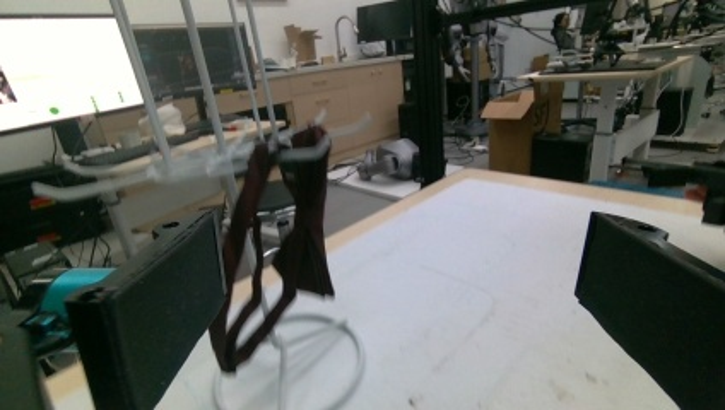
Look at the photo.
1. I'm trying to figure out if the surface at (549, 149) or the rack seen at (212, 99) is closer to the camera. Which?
rack seen at (212, 99)
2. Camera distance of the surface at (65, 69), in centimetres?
132.7
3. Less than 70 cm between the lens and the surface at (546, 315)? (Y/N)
Y
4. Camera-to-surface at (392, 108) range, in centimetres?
350.5
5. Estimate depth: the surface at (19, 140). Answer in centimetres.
229.5
